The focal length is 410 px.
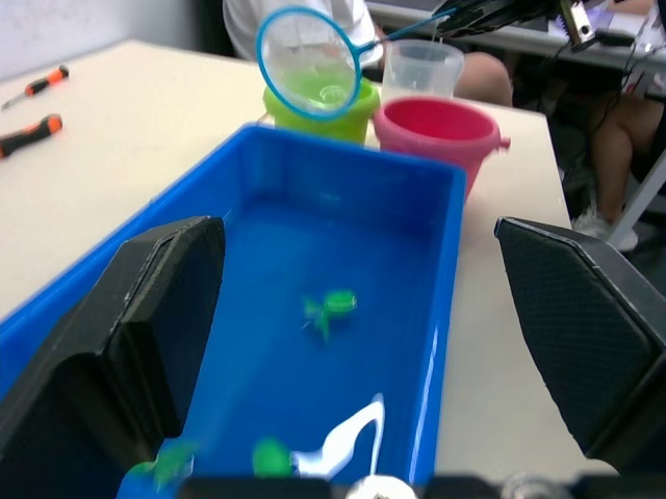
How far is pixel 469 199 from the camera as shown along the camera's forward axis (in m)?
0.423

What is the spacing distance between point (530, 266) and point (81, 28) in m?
0.865

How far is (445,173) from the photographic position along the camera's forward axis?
0.315 m

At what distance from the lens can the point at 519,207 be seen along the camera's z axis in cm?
41.6

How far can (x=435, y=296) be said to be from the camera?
0.683 feet

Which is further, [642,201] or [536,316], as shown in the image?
[642,201]

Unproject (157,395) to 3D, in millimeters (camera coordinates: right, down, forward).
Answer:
(-27, 23, 64)

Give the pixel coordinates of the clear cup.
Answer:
(421, 69)

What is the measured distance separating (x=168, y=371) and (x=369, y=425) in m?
0.175

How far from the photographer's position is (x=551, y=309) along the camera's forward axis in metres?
0.077

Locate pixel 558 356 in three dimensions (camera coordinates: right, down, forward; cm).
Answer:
(4.2, 2.0, 7.5)

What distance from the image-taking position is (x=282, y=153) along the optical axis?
33.6 cm

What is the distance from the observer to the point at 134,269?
0.065 metres

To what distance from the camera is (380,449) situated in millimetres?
204

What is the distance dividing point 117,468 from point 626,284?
0.276 ft

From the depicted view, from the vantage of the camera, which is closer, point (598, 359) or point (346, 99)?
point (598, 359)

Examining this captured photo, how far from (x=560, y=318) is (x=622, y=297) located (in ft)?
0.049

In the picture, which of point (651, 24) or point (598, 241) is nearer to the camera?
point (598, 241)
